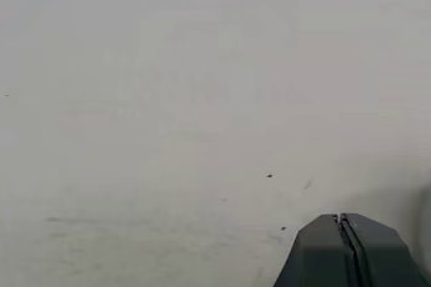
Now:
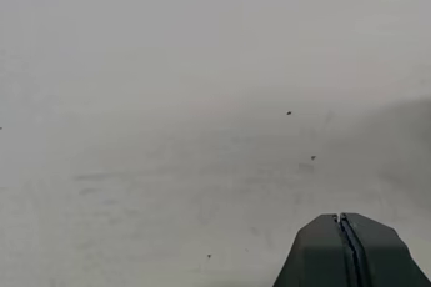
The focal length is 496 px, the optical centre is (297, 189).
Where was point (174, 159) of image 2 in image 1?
[147, 211]
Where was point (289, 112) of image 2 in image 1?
[269, 175]
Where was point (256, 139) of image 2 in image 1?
[232, 200]
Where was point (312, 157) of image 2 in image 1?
[283, 227]
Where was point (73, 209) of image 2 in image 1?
[38, 253]
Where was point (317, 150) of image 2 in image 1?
[289, 220]
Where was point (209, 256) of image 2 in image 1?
out of view
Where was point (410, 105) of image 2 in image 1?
[387, 183]
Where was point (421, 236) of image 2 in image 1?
out of view
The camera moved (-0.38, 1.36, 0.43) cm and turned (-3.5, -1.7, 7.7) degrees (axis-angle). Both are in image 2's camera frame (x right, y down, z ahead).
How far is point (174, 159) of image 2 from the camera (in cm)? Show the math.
Match in image 1: (147, 211)
Lens distortion: small
With the camera's turn undone = (147, 211) rotated by (3.5, 1.7, -7.7) degrees = (165, 199)
Disparity in y = 199 - 159 = 40 px
Pixels from centre = 199 - 189 = 10 px
Depth = (focal length * move down - pixels from centre * move ahead) / disparity = (496 * 1.36 - 10 * 0.43) / 40 = (674.56 - 4.3) / 40 = 670.26 / 40 = 16.8 cm
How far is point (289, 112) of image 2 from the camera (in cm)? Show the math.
Match in image 1: (269, 175)
Lens distortion: small
With the camera's turn undone = (269, 175) rotated by (3.5, 1.7, -7.7) degrees = (280, 148)
Disparity in y = 148 - 112 = 36 px
Pixels from centre = 148 - 189 = -41 px
Depth = (focal length * move down - pixels from centre * move ahead) / disparity = (496 * 1.36 - (-41) * 0.43) / 36 = (674.56 - (-17.63)) / 36 = 692.19 / 36 = 19.2 cm
